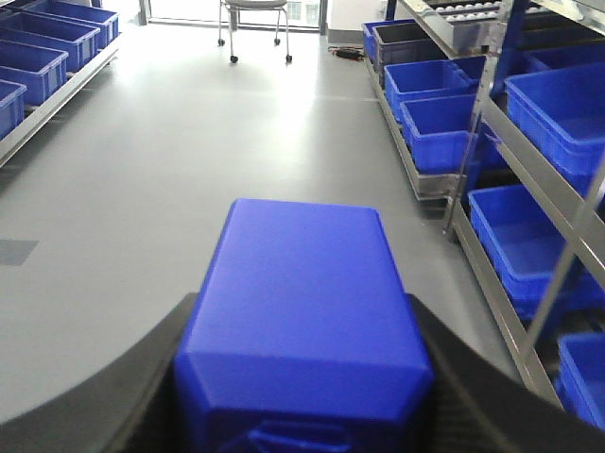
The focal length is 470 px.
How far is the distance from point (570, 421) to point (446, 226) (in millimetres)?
1798

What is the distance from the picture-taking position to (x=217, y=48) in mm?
3891

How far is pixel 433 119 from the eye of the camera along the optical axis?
80.36 inches

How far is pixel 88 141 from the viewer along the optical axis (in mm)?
2404

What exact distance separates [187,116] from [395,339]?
2.779 m

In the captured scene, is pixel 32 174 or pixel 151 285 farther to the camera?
pixel 32 174

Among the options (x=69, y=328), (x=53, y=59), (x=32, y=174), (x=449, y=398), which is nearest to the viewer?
(x=449, y=398)

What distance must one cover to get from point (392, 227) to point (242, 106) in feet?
4.688

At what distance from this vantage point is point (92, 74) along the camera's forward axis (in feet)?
9.214

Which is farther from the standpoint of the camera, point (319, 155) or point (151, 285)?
point (319, 155)

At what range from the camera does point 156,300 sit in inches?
58.94

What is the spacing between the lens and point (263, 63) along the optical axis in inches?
141.55

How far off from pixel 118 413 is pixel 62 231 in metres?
1.914

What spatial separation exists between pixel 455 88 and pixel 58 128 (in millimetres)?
2031

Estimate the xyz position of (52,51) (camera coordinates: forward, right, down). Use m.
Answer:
(2.358, -1.248, -0.799)

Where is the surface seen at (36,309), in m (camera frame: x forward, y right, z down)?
(1.449, -0.816, 0.303)

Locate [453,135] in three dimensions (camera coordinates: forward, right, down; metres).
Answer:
(1.716, 0.551, -0.277)

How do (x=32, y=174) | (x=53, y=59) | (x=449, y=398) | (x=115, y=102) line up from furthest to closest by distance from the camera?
(x=115, y=102) → (x=53, y=59) → (x=32, y=174) → (x=449, y=398)

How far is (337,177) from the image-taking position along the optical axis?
2186mm

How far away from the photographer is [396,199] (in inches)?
80.61

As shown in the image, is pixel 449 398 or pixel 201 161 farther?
pixel 201 161

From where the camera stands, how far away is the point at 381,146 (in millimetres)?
2479
